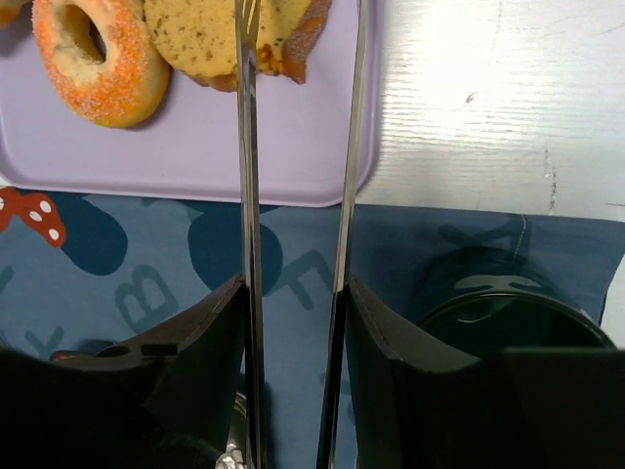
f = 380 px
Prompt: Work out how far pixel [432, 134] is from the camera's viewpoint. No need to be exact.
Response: 22 cm

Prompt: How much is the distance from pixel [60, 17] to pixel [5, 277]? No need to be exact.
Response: 24 cm

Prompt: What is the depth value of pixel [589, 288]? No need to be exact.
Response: 21 cm

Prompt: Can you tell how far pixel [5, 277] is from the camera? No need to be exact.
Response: 34 cm

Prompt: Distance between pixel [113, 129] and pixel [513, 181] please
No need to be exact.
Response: 27 cm

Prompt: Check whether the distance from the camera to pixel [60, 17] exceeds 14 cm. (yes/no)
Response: yes

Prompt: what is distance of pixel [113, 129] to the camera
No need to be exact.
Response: 27 cm

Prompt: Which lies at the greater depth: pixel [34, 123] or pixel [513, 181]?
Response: pixel [34, 123]

